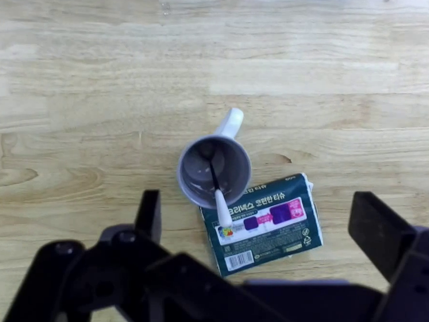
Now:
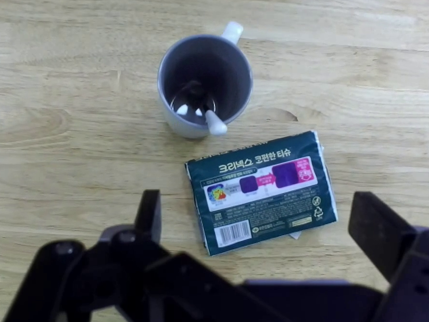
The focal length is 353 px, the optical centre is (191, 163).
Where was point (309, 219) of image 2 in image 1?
[300, 245]
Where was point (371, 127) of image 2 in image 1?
[354, 163]
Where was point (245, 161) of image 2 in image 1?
[248, 205]
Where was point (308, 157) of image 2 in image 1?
[299, 198]
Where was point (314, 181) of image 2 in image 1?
[304, 217]
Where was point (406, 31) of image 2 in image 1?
[388, 76]
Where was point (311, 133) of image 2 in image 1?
[302, 177]
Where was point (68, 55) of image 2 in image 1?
[96, 121]
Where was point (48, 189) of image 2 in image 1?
[92, 231]
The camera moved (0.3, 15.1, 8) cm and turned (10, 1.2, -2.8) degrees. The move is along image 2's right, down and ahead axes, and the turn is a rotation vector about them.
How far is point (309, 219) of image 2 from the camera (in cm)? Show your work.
In image 1: (300, 245)
Lens distortion: small
Corrected for the turn = (300, 245) rotated by (-10, -1.2, 2.8) degrees = (292, 318)
Parallax in y = 318 - 219 = 99 px
Pixels from centre = 318 - 163 = 155 px
Depth = (focal length * move down - pixels from centre * move ahead) / parallax = (353 * 15.1 - 155 * 8) / 99 = (5330.3 - 1240) / 99 = 4090.3 / 99 = 41.3 cm
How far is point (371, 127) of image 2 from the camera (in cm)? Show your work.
In image 1: (354, 163)
Lens distortion: small
Corrected for the turn = (354, 163) rotated by (-10, -1.2, 2.8) degrees = (346, 233)
Parallax in y = 233 - 127 = 106 px
Pixels from centre = 233 - 163 = 70 px
Depth = (focal length * move down - pixels from centre * move ahead) / parallax = (353 * 15.1 - 70 * 8) / 106 = (5330.3 - 560) / 106 = 4770.3 / 106 = 45.0 cm
